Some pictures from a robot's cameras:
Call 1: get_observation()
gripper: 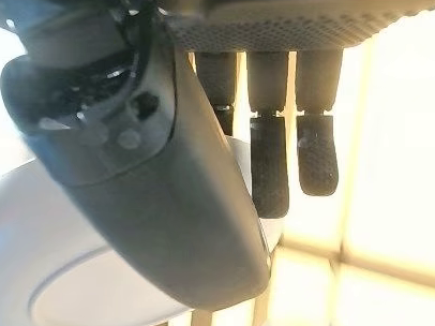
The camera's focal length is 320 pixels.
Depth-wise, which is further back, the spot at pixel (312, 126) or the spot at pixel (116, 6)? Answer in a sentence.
Of the spot at pixel (312, 126) and the spot at pixel (116, 6), the one with the larger depth is the spot at pixel (312, 126).

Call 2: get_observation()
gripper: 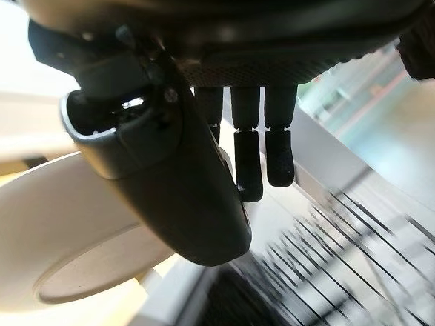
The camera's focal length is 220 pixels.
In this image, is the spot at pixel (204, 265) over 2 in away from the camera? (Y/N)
Y

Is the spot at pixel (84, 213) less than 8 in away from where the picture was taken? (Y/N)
Y

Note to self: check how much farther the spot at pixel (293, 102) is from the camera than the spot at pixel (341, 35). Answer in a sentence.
The extra depth of the spot at pixel (293, 102) over the spot at pixel (341, 35) is 2.9 in.

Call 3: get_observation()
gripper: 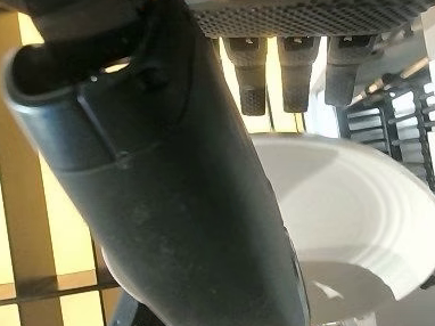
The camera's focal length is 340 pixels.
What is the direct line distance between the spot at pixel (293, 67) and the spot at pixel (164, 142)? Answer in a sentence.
In the real scene, the spot at pixel (293, 67) and the spot at pixel (164, 142) are separated by 3.9 in, point to point.

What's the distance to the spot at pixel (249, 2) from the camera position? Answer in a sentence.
The estimated depth of the spot at pixel (249, 2) from the camera is 2.4 in.

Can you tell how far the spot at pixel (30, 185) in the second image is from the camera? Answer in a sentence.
The distance from the camera to the spot at pixel (30, 185) in the second image is 4.2 in.

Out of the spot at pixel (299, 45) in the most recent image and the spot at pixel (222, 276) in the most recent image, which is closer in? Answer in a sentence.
Comparing the spot at pixel (299, 45) in the most recent image with the spot at pixel (222, 276) in the most recent image, the nearer to the camera is the spot at pixel (222, 276) in the most recent image.

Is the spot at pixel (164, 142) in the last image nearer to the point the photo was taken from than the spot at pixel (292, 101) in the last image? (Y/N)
Y

